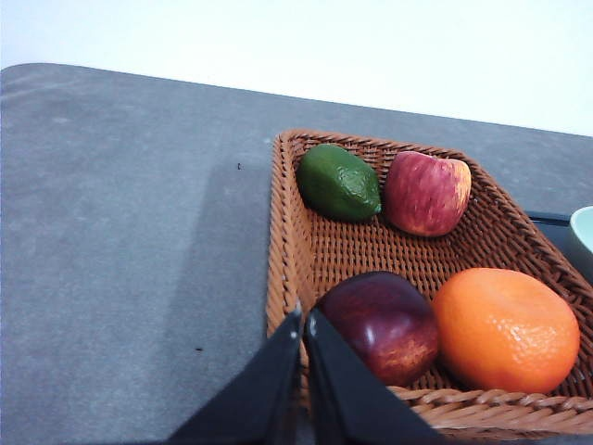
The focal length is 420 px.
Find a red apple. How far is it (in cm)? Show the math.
Location: (427, 189)
Edges: (384, 187), (467, 202)
Size in pixels = sqrt((467 - 384)**2 + (202 - 187)**2) = 84 px
True size ~ 6.8 cm
Distance = focal length * true size / size in pixels = 420 * 6.8 / 84 = 34.0 cm
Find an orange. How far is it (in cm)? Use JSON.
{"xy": [507, 329], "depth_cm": 21.1}
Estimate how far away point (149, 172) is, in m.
0.421
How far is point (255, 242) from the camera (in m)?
0.351
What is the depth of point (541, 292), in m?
0.232
